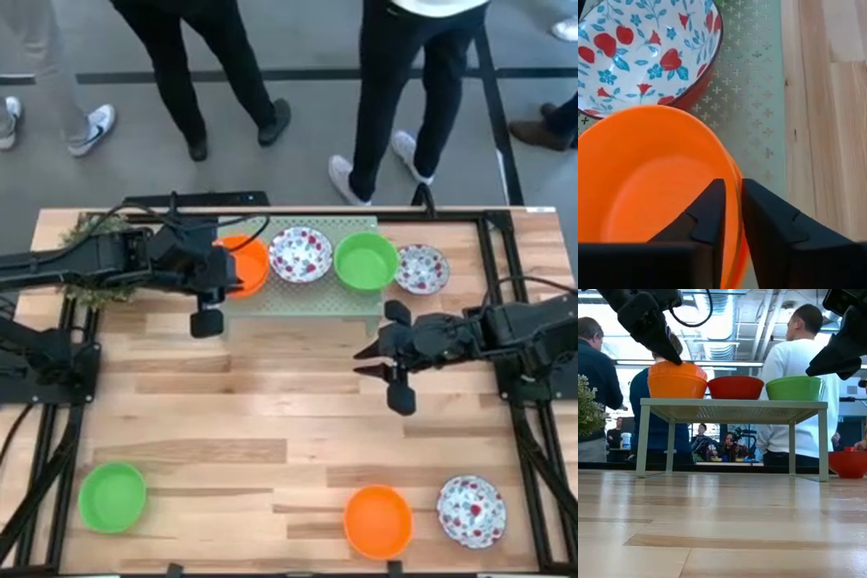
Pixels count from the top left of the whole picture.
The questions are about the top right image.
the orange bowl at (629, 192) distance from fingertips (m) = 0.07
